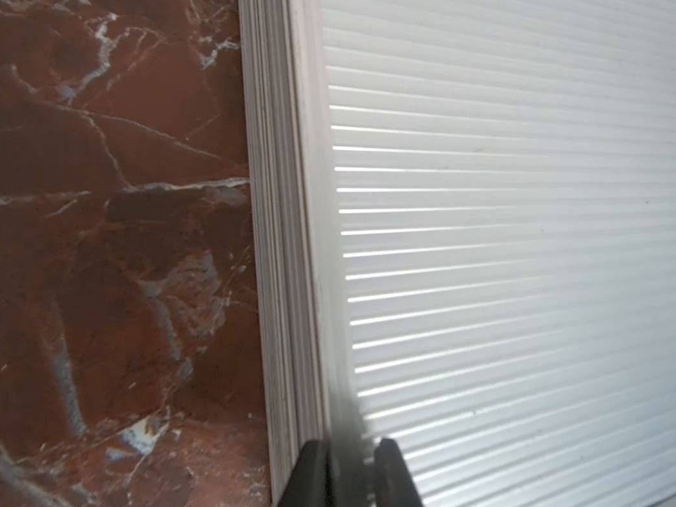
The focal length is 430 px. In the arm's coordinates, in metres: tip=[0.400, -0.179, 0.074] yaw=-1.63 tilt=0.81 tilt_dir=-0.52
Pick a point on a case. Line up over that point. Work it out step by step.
Case: pixel (523, 210)
Spot straight below the gripper: (349, 464)
Offset right in the image ~ 0.057 m
Offset up in the image ~ 0.059 m
Image right, in the arm's axes = (cos(yaw), sin(yaw)) = (cos(-1.63), sin(-1.63)) = (-0.059, -0.998)
Image up, in the arm's axes = (-sin(yaw), cos(yaw)) = (0.998, -0.059)
Move = offset right * image right + offset up * image up = 0.057 * (-0.059, -0.998) + 0.059 * (0.998, -0.059) = (0.056, -0.060) m
New position = tip + move = (0.400, -0.179) + (0.056, -0.060) = (0.456, -0.239) m
Distance to move = sqrt(0.056**2 + (-0.060)**2) = 0.082 m
Already lined up (within 0.02 m)? 0.082 >= 0.02, so no
